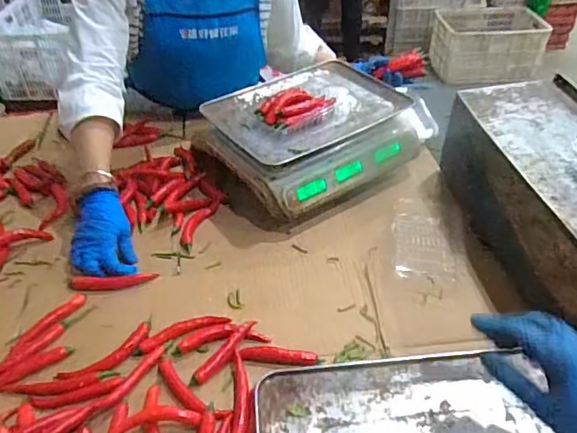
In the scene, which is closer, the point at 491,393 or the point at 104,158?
the point at 491,393

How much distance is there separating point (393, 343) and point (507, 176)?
29.0 cm

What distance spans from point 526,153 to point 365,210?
0.926 ft

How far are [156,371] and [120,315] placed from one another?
101 millimetres

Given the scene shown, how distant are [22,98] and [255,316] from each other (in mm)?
2380

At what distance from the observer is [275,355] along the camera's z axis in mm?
638

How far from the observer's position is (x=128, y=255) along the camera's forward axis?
2.559 ft

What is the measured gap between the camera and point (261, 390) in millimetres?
506

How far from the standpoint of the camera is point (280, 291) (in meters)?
0.742

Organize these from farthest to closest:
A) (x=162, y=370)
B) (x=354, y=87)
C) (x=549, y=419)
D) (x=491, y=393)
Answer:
(x=354, y=87), (x=162, y=370), (x=491, y=393), (x=549, y=419)

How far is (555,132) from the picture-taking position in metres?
0.761

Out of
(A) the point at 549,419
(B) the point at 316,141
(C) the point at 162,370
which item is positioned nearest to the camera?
(A) the point at 549,419

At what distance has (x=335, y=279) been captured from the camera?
2.500 feet

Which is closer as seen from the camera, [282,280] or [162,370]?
[162,370]

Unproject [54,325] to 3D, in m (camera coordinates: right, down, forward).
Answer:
(-0.318, 0.147, 0.686)

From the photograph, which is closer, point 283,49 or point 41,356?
point 41,356

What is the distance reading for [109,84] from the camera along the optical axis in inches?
33.06

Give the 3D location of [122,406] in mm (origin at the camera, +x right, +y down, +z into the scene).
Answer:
(-195, 223, 596)

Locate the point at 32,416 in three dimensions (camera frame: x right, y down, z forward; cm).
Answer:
(-30.1, 23.5, 59.4)

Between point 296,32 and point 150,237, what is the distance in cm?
62.7

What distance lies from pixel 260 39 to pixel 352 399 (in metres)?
0.785

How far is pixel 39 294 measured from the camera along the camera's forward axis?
2.449 feet

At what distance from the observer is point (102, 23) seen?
2.804ft
